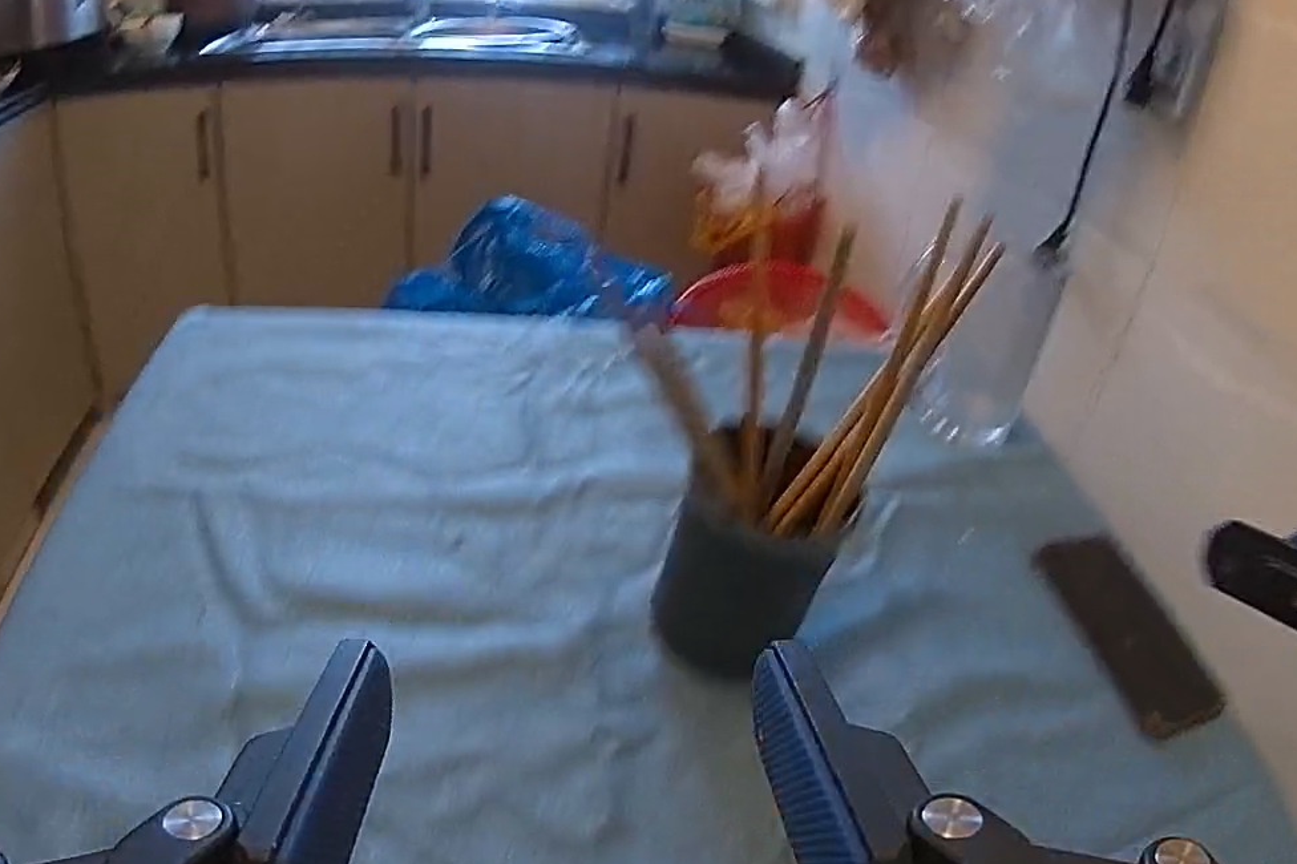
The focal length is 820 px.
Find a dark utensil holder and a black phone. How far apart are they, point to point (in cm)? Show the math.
Dark utensil holder: at (731, 590), depth ~ 34.8 cm
Black phone: at (1130, 632), depth ~ 41.4 cm
Offset across the image ~ 28.2 cm
Depth offset = 41.4 - 34.8 = 6.6 cm
Straight-line distance = sqrt(offset across the image**2 + depth offset**2) = sqrt(28.2**2 + 6.6**2) = 29.0 cm
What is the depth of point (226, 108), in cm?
130.6
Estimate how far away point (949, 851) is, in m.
0.069
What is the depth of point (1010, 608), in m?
0.438
